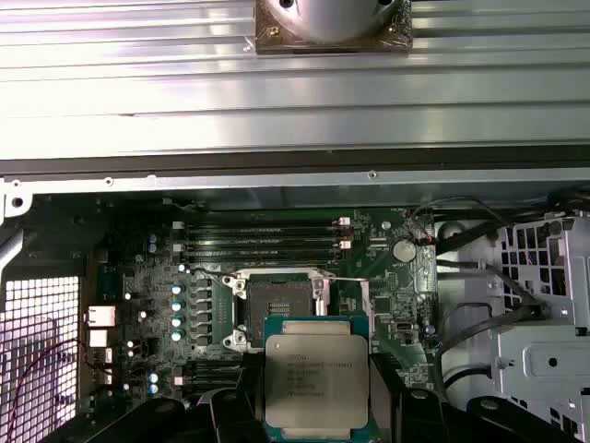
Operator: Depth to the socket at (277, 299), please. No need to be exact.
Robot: 0.33 m
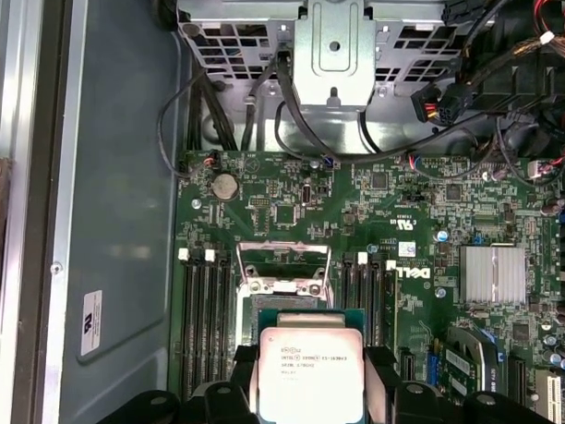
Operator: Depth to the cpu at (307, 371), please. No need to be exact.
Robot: 0.15 m
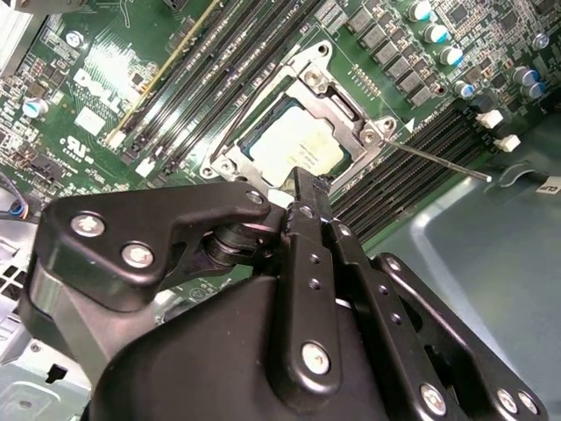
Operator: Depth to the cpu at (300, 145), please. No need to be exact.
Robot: 0.19 m
